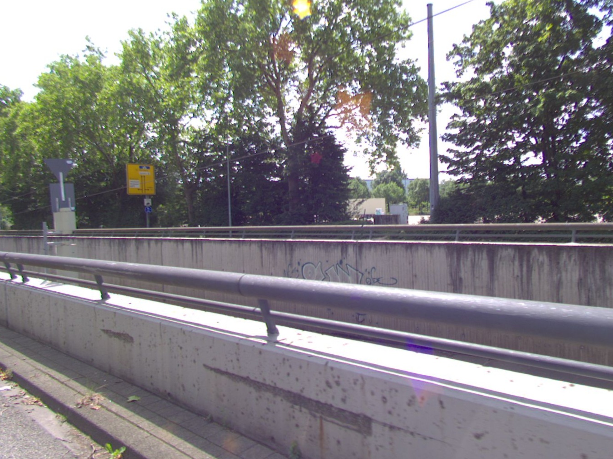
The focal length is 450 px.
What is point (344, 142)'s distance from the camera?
96.7ft

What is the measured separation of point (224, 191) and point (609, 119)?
24.9m

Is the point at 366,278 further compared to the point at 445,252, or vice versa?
the point at 366,278

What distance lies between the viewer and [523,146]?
1984 centimetres

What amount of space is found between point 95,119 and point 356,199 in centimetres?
2803

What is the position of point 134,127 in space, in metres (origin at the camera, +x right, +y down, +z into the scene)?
(-15.46, -8.99, 41.61)

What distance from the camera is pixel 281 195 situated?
32551 mm

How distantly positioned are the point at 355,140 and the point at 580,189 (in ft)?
58.0

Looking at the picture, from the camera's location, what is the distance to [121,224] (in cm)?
4506

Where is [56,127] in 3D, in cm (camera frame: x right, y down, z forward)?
(-2027, -805, 3774)

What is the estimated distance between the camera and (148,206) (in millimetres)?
41333

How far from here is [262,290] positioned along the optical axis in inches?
581

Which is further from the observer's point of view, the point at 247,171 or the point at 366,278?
the point at 247,171

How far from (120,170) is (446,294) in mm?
40349

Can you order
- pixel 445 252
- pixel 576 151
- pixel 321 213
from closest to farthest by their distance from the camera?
1. pixel 445 252
2. pixel 576 151
3. pixel 321 213

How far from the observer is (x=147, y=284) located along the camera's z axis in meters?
20.1

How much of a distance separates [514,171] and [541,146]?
150 centimetres

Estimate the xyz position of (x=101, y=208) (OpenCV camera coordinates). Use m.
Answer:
(-21.46, -2.21, 48.80)

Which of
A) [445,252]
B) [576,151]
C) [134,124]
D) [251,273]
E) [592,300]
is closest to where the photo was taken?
[592,300]

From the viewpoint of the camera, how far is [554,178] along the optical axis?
18.9 metres

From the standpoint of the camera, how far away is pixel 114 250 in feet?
72.7

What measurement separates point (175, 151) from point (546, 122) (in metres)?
25.9
